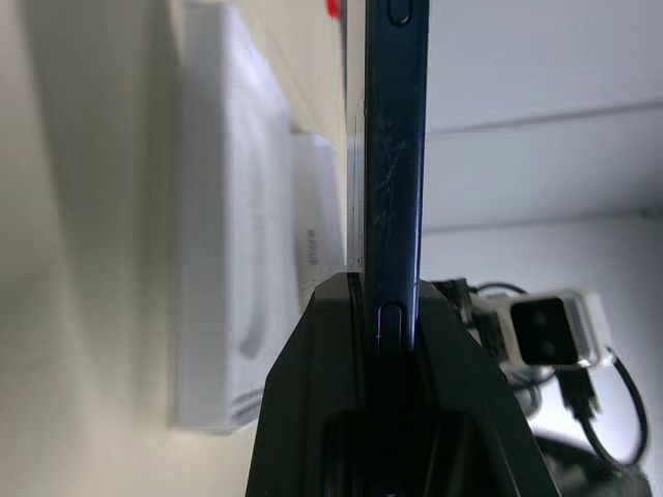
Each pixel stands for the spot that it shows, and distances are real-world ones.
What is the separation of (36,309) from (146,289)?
4.4 cm

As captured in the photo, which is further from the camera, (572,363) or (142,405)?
(572,363)

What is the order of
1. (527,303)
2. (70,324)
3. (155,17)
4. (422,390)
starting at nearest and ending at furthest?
(422,390) < (70,324) < (155,17) < (527,303)

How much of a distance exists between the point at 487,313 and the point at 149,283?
0.20 m

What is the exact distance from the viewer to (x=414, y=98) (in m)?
0.06

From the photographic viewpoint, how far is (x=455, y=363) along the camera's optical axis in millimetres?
63

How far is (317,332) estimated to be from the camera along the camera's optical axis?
7.0cm

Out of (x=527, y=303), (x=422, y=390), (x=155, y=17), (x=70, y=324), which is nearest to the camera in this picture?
(x=422, y=390)

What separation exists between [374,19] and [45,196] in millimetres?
100

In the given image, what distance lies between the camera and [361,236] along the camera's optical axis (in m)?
0.07

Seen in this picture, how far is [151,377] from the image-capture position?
0.15 m

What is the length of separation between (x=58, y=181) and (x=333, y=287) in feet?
0.29

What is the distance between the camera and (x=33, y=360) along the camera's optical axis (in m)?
0.11

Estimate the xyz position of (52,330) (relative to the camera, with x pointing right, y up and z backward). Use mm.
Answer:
(-79, -23, -113)

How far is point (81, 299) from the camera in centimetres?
12.3

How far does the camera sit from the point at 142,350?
148 mm

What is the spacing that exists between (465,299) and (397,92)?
21.3cm

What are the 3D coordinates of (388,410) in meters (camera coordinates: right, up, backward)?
(0.009, -0.026, -0.065)

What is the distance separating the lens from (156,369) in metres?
0.15

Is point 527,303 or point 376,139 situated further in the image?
point 527,303

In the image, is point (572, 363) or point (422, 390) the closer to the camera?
point (422, 390)

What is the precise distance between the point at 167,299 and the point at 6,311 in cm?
6.3

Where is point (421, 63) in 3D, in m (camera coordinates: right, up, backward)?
(0.014, 0.030, -0.064)
